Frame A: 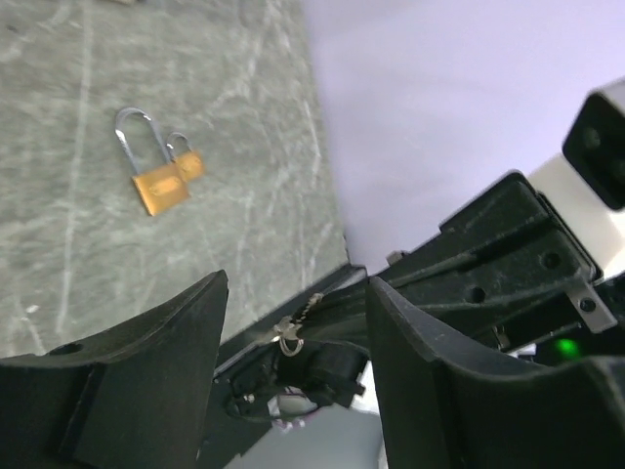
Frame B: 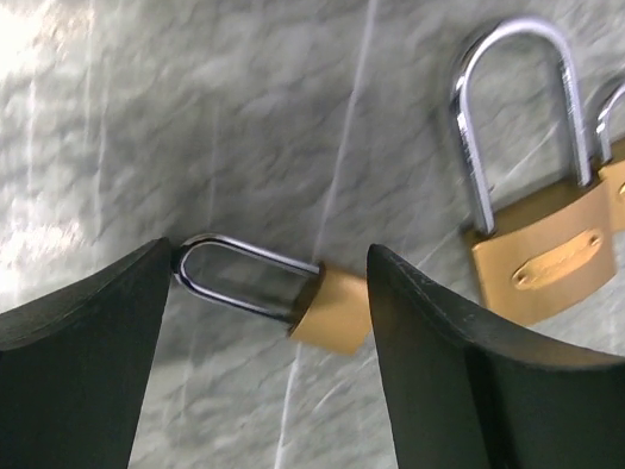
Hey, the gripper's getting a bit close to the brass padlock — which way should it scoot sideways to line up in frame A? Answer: left
